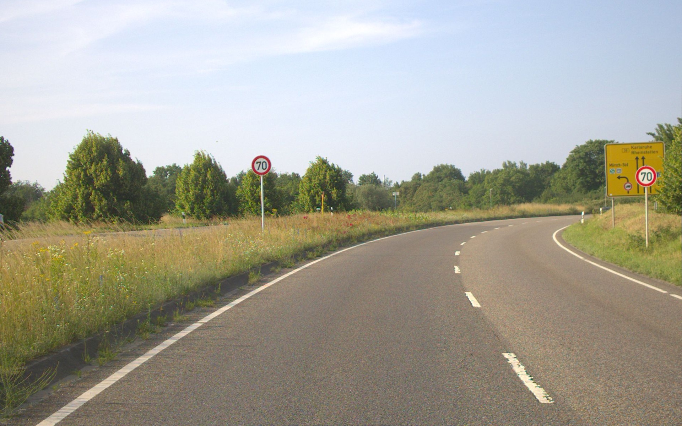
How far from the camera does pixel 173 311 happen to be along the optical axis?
15981mm

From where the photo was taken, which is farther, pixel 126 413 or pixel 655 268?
pixel 655 268

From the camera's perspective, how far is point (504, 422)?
8.73 metres

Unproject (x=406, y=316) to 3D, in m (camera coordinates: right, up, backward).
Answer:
(0.94, -1.48, -16.85)

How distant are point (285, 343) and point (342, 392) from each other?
11.7 feet

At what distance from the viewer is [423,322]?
52.8 feet

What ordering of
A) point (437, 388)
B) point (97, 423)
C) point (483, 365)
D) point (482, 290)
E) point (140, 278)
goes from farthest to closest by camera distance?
point (482, 290), point (140, 278), point (483, 365), point (437, 388), point (97, 423)

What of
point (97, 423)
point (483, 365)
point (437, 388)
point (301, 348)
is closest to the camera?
point (97, 423)

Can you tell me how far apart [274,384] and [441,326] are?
541cm

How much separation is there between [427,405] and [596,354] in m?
3.85

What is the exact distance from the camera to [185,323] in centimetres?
1542

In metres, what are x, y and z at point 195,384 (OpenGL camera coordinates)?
(-1.23, -1.51, -10.49)

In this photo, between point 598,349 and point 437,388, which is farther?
point 598,349

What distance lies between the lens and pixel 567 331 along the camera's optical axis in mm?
15146

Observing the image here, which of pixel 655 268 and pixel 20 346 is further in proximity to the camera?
pixel 655 268

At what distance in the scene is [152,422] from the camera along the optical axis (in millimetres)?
8611

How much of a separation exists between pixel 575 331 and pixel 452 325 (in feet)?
5.07

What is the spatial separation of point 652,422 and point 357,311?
29.0 feet

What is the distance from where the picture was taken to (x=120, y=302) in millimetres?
14032

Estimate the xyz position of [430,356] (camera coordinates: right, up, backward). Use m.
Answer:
(0.95, -1.51, -12.52)

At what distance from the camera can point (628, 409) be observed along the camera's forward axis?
939cm

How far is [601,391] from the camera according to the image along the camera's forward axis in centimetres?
1025

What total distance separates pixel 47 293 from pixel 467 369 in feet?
15.6
